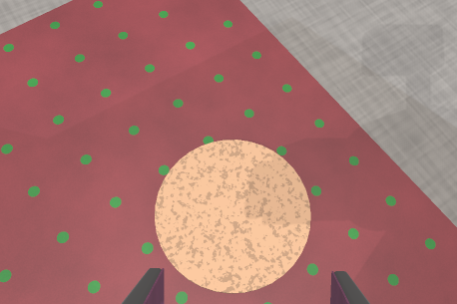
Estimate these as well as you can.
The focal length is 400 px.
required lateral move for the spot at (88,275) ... left
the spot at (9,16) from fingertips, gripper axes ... 16.8 cm left, 12.8 cm up, 16.2 cm forward
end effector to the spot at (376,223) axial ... 11.2 cm
